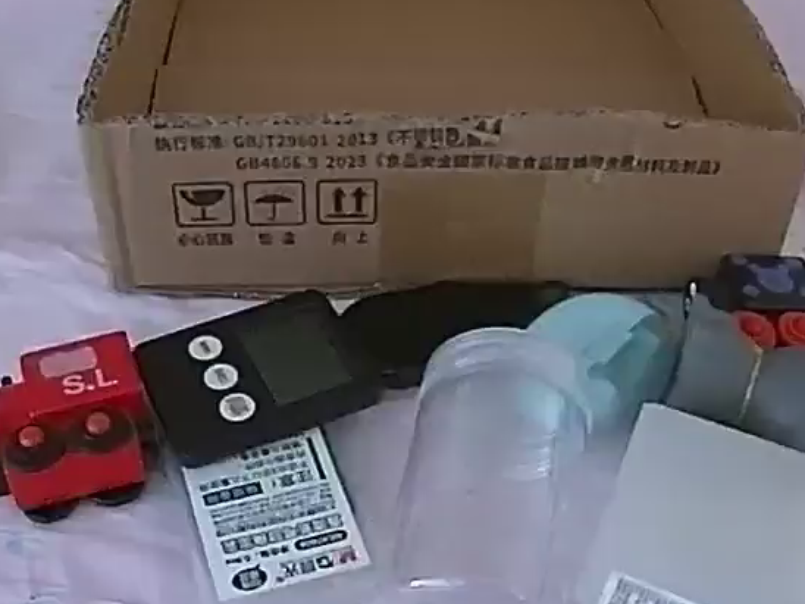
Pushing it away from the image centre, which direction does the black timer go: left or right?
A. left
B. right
A
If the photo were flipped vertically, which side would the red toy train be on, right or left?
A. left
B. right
A
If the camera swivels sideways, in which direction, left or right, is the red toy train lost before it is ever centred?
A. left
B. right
B
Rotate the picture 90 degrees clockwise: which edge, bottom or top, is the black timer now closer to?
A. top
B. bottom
A
